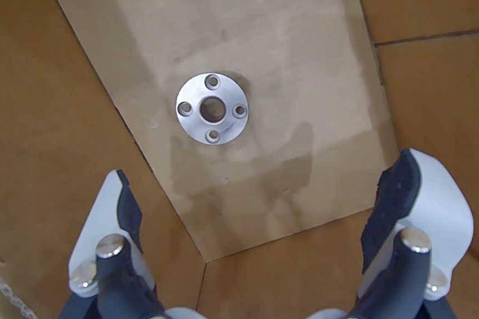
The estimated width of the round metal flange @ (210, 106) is fifty-five millimetres.
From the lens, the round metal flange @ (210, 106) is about two hundred seven millimetres away.
